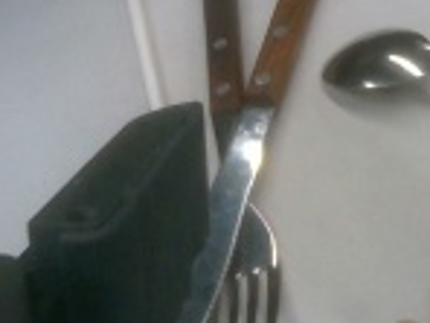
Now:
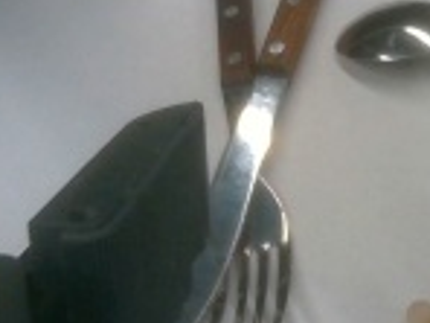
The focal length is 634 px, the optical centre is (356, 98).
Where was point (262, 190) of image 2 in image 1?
[252, 216]
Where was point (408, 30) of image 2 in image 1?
[391, 58]
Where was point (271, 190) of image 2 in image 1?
[260, 216]
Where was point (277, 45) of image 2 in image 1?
[263, 76]
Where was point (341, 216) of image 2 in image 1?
[328, 240]
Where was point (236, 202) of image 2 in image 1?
[226, 228]
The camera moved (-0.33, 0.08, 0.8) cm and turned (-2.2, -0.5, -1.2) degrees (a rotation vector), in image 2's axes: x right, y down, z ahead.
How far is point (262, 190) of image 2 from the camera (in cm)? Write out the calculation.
Match in image 1: (252, 216)
Lens distortion: small
Corrected for the turn = (252, 216) rotated by (2.2, 0.5, 1.2) degrees = (256, 189)
Disparity in x = 256 - 262 = -6 px, too small to triangulate
Depth by eye ≈ 20.8 cm
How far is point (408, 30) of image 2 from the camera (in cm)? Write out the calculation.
Match in image 1: (391, 58)
Lens distortion: small
Corrected for the turn = (391, 58) rotated by (2.2, 0.5, 1.2) degrees = (398, 34)
Disparity in x = 398 - 408 = -10 px
Pixels from centre = 398 - 356 = 42 px
Depth = (focal length × move right - pixels from centre × move ahead) / disparity = (634 × (-0.33) - 42 × 0.8) / (-10) = (-209.22 - 33.6) / (-10) = -242.82 / (-10) = 24.3 cm
